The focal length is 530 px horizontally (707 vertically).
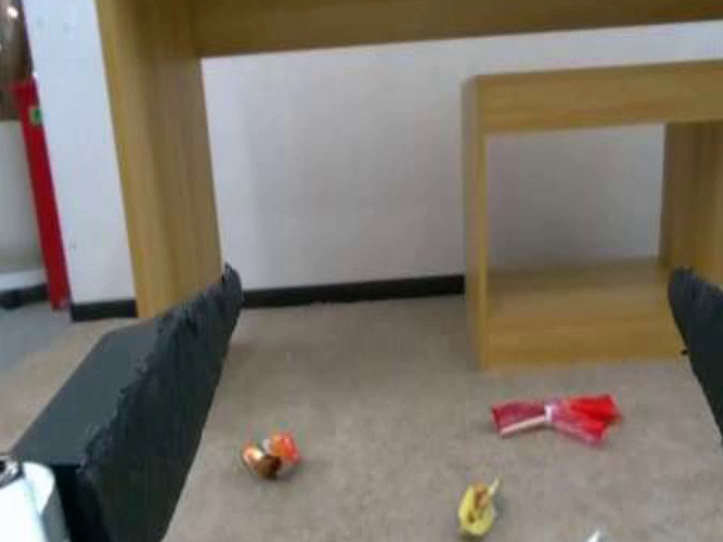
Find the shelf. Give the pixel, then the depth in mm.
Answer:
[598,215], 1555 mm

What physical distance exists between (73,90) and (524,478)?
1537 mm

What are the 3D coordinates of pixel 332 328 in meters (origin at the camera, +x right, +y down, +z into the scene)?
(-0.079, 0.121, 1.482)

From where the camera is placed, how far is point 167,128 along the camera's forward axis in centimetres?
114.5

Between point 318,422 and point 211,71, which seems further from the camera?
point 211,71

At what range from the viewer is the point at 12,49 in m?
2.026

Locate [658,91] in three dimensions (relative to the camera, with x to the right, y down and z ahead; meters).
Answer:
(0.605, -0.275, 1.024)

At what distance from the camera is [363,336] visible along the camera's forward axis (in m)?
1.409

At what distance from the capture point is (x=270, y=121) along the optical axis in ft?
5.319

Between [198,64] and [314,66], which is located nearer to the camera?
[198,64]

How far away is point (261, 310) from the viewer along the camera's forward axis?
5.573 ft

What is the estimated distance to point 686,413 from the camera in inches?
35.74

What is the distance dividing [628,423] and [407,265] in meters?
0.845

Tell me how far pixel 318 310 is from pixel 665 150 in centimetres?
104.7

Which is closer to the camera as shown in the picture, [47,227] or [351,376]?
[351,376]

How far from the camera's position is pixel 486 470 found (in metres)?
0.849

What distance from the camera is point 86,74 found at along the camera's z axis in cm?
164.7

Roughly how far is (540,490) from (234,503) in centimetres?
48.2
